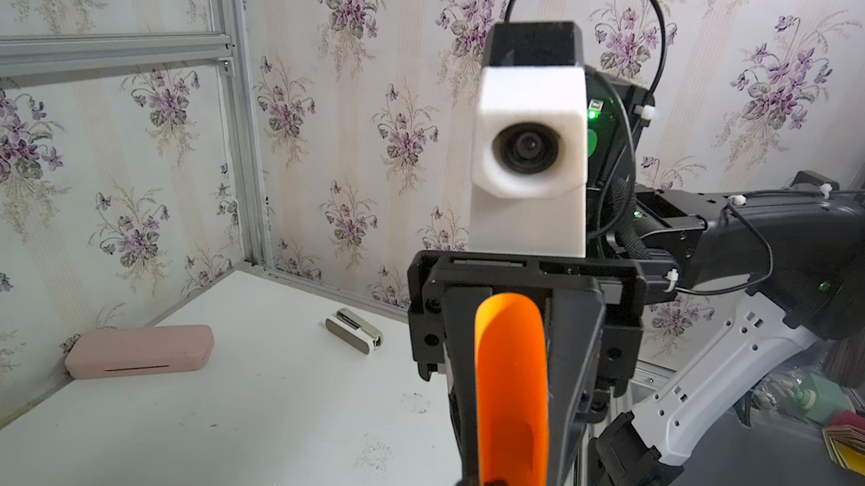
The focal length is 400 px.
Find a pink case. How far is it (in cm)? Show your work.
Position in the image: (140, 351)
Opposite edges: (137, 328), (140, 374)
Size in pixels = sqrt((140 - 137)^2 + (374 - 328)^2) = 46 px
True size: about 6.9 cm
Distance = focal length * true size / size in pixels = 400 * 6.9 / 46 = 60.0 cm
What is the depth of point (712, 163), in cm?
63.4
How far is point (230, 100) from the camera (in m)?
0.734
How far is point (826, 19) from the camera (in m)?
0.526
